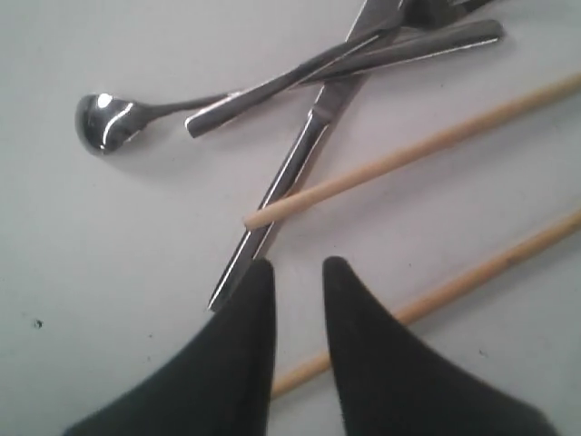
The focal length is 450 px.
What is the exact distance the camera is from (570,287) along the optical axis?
0.676 feet

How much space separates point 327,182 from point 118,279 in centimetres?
12.2

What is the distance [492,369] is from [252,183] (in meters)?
0.14

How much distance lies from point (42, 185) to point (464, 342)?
0.755ft

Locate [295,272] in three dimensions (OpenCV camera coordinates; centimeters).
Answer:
(0.3, 3.7, 22.4)

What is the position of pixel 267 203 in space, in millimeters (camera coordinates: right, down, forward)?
(-11, 3, 223)

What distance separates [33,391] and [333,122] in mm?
220

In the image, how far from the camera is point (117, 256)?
0.24 m

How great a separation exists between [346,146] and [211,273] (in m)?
0.09

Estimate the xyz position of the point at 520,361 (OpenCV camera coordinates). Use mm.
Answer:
(108, 76, 210)

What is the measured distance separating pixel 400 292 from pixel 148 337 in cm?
13.3

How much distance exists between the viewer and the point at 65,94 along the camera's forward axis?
239mm

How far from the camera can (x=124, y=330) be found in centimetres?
23.9

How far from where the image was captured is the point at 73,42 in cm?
23.8

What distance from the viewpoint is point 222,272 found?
0.752 feet

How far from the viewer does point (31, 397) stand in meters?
0.25

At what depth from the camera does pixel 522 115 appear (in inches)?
8.12

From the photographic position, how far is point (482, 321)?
21.2cm
